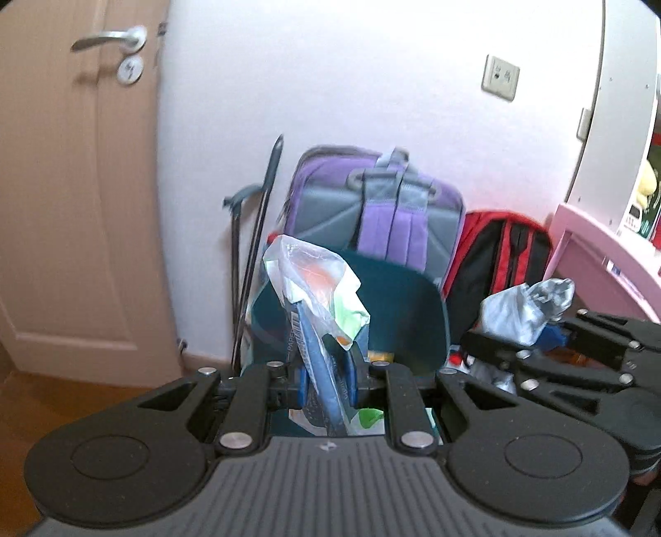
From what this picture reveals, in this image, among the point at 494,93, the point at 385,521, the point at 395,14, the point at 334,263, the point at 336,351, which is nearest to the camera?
the point at 385,521

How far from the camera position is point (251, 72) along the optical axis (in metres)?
0.499

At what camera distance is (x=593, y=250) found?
489mm

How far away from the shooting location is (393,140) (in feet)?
1.872

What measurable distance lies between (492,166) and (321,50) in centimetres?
43.1

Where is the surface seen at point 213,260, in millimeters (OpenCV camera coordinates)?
(-284, -36, 733)

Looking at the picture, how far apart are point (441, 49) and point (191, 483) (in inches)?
26.86

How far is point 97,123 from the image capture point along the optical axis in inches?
16.57

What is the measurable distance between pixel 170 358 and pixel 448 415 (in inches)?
35.69

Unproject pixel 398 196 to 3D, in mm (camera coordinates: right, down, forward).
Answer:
(106, -119, 450)

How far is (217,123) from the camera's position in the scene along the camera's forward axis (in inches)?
21.84

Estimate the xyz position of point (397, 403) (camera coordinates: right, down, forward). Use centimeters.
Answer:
(1.8, 3.4, 7.6)

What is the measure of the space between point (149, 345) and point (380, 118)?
823mm

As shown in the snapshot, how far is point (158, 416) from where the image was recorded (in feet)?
0.206

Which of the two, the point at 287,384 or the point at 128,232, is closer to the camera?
the point at 287,384

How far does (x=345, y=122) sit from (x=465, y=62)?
0.942 ft

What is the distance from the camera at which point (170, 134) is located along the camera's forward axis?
22.08 inches

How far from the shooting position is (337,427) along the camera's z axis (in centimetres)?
11.6

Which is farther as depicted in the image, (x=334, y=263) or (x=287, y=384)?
(x=334, y=263)

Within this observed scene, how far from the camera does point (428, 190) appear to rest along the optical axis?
0.447 meters

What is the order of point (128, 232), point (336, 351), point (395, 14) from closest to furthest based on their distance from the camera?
point (336, 351) → point (395, 14) → point (128, 232)

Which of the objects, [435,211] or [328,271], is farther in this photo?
[435,211]

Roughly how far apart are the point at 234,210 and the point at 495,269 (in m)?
0.562
